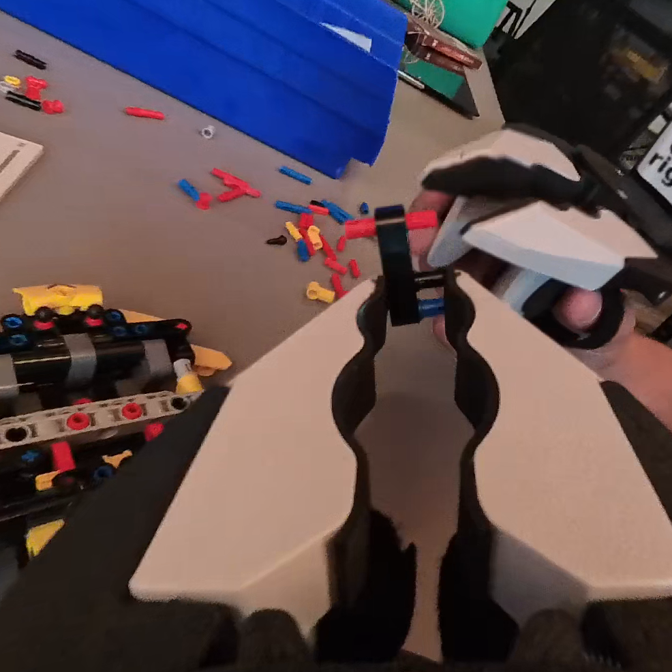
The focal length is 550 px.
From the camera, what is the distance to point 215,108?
428 mm

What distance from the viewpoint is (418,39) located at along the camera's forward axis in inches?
37.78

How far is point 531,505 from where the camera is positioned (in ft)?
0.23

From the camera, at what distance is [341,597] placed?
0.07 metres

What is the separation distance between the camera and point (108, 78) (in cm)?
41.0

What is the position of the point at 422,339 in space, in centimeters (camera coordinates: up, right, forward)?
(-0.1, 6.0, 34.7)

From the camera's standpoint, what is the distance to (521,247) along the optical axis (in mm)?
151

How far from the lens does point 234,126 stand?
1.428 feet

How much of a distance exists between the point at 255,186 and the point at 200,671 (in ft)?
1.20

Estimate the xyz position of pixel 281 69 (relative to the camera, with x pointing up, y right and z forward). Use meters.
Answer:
(0.190, -0.033, 0.396)

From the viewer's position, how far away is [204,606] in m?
0.07

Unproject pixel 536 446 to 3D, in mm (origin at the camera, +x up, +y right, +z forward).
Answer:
(-16, 31, 79)

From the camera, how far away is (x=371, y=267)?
380 millimetres
